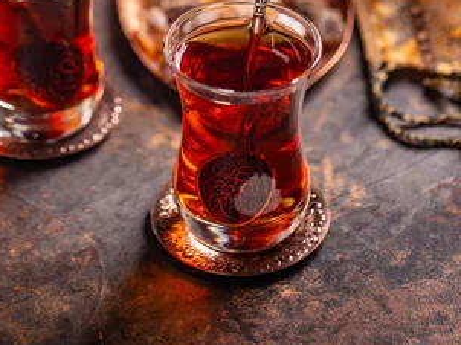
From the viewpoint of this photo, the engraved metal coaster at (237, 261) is 0.76 m away.
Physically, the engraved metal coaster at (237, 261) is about 0.07 m in length.
